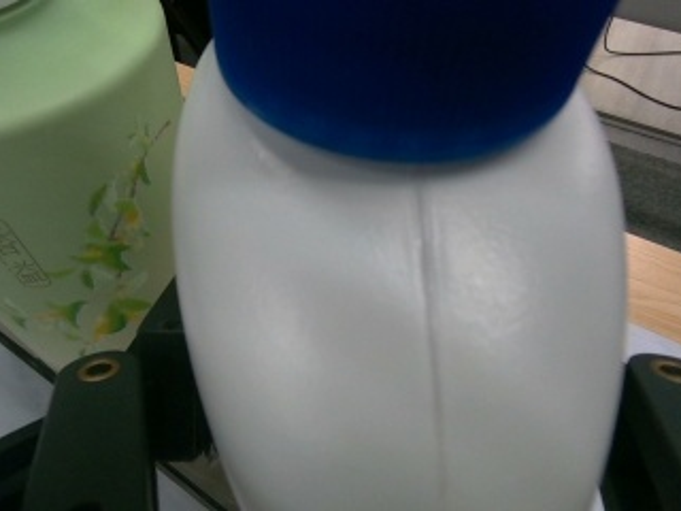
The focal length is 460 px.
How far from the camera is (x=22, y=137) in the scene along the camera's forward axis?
0.272 feet

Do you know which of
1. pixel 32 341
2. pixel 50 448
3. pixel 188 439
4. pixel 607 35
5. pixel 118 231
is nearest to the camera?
pixel 50 448

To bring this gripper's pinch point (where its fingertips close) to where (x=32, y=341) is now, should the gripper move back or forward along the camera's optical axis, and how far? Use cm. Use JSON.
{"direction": "forward", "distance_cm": 2.1}

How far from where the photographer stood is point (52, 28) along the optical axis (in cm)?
9.2

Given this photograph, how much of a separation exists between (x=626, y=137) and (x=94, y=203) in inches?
63.29

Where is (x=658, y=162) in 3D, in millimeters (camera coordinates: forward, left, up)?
(1334, -882, 258)

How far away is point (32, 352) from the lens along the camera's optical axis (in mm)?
162

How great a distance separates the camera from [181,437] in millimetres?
76

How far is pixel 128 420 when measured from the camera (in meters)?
0.060

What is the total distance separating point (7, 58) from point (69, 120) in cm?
1.7

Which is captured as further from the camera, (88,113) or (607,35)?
(607,35)

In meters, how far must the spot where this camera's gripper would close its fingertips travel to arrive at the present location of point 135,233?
0.056

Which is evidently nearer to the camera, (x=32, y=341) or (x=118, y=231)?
(x=118, y=231)

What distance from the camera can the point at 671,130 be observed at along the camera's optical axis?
56.00 inches

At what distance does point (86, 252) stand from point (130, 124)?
0.034 metres

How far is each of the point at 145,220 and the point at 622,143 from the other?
156.1 cm

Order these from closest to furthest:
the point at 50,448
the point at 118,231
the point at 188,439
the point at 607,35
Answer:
the point at 50,448 < the point at 188,439 < the point at 118,231 < the point at 607,35

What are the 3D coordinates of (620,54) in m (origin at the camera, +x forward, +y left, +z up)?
(1.667, -0.974, 0.703)

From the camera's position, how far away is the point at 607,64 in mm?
1628

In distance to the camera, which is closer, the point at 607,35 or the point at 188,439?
the point at 188,439

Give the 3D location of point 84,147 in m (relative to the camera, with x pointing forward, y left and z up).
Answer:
(0.092, 0.053, 0.022)

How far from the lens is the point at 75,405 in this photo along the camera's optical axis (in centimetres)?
6.2

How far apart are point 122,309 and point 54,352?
27 mm

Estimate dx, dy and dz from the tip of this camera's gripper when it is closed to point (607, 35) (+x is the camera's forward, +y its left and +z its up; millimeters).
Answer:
(1619, -966, 808)

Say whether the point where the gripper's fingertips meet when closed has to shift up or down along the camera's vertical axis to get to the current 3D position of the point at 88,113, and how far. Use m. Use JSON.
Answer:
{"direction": "up", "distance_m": 0.035}

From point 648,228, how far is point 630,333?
109.4 cm

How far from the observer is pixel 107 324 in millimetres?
132
